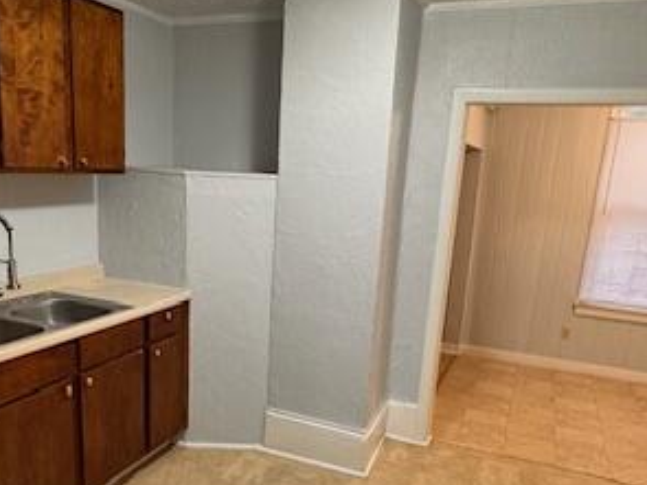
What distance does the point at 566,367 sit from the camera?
4.99 m

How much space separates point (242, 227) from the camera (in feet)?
9.75

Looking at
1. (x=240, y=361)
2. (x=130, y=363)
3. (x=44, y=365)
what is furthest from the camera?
(x=240, y=361)

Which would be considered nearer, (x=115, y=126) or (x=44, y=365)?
(x=44, y=365)

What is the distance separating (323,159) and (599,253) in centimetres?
305

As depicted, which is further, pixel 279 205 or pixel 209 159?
pixel 209 159

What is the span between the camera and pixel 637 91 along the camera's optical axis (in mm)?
2835

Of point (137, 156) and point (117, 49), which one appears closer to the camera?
point (117, 49)

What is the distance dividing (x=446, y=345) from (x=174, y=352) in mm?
3088

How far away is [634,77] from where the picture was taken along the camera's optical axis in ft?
9.35

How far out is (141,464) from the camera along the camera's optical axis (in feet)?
9.26

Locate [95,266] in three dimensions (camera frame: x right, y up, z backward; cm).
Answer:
(-126, -14, -307)

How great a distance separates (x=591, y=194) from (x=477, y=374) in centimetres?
168

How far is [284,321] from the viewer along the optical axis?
3020 millimetres

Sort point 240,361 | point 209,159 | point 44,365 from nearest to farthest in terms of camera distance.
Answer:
point 44,365
point 240,361
point 209,159

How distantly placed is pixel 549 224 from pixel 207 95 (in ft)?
9.89

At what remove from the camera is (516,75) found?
302cm

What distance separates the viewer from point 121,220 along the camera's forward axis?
9.99 feet

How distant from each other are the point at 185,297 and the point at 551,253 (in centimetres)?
333

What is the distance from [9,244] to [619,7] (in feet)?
9.52

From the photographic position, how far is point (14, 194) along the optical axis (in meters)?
2.63

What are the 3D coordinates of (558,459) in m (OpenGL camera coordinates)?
(1.33, -1.27, -3.33)

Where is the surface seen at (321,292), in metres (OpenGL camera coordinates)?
(-0.03, -0.27, -2.92)
